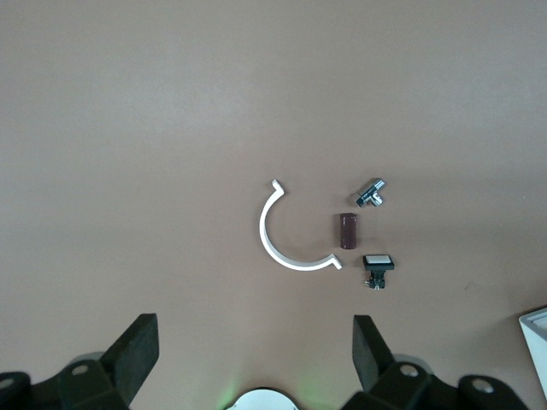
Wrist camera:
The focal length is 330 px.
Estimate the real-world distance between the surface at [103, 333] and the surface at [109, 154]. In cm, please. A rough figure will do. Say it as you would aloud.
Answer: thirty-eight centimetres
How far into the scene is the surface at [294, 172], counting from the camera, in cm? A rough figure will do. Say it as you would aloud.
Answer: fifty-nine centimetres
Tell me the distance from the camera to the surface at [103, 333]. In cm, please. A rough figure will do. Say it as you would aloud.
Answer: seventy centimetres
